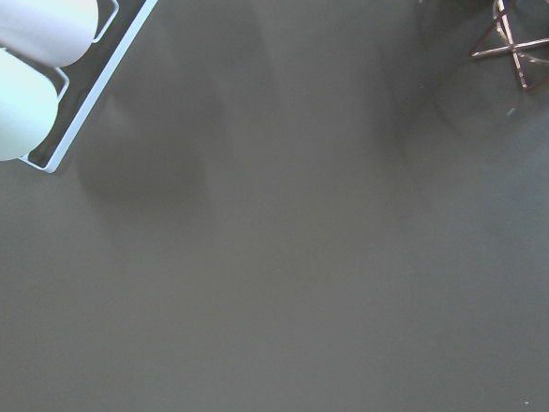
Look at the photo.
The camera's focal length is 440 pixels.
**Camera distance of the surface at (x=250, y=267)?
Options: 16.9 in | 35.9 in | 7.9 in**
16.9 in

**What's the depth to the surface at (x=73, y=121)?
Options: 10.3 in | 18.0 in | 54.7 in | 31.4 in**
18.0 in

**Give me the range from the camera to the surface at (x=51, y=236).
Options: 9.3 in | 17.5 in | 33.0 in**
17.5 in

**What's the camera depth reading for the surface at (x=370, y=371)?
Options: 16.1 in | 26.0 in**
16.1 in

**Work out how far the surface at (x=384, y=52) is from the surface at (x=178, y=29).
Options: 12.7 in | 8.6 in**
8.6 in

